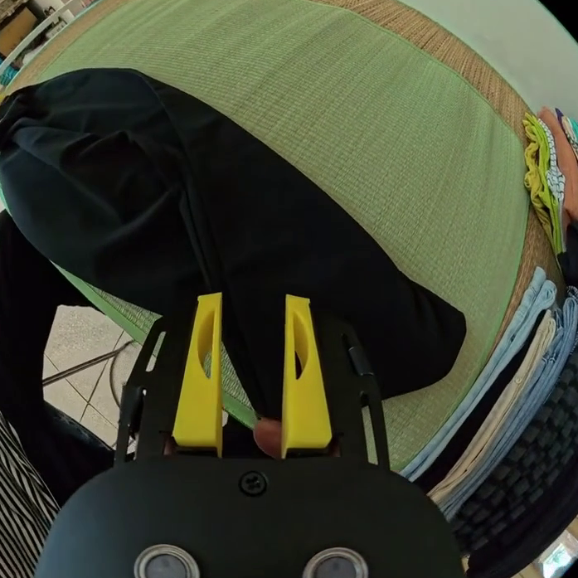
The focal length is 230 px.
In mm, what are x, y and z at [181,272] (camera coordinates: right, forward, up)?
(-91, 183, 15)

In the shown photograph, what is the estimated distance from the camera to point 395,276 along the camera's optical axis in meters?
0.19

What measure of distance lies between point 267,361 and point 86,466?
0.27 m

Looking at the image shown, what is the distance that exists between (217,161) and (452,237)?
250 millimetres

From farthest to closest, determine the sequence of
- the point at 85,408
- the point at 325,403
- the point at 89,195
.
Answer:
the point at 85,408, the point at 89,195, the point at 325,403

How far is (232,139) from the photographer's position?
19.2cm

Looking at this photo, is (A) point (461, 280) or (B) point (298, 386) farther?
(A) point (461, 280)

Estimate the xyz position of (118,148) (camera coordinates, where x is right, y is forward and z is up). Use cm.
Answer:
(-16.9, 17.2, 15.0)

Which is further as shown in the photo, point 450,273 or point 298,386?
point 450,273

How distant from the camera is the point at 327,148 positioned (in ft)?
0.70

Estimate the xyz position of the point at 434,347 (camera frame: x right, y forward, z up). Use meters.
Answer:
(0.133, 0.185, -0.049)

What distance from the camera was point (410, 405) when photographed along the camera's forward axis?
208mm

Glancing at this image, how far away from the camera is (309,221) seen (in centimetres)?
19.4

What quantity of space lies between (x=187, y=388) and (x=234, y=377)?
5.17 inches

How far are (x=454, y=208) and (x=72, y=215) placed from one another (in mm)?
417

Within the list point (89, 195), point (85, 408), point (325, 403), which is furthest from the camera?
point (85, 408)

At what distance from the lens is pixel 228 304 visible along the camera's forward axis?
0.18m

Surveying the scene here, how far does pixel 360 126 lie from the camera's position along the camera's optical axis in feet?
0.71

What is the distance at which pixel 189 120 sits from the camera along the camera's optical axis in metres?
0.19

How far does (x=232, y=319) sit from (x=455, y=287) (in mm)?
231

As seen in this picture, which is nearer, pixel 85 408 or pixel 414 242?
pixel 414 242

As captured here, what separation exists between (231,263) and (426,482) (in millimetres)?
325

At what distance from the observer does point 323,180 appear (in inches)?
8.33
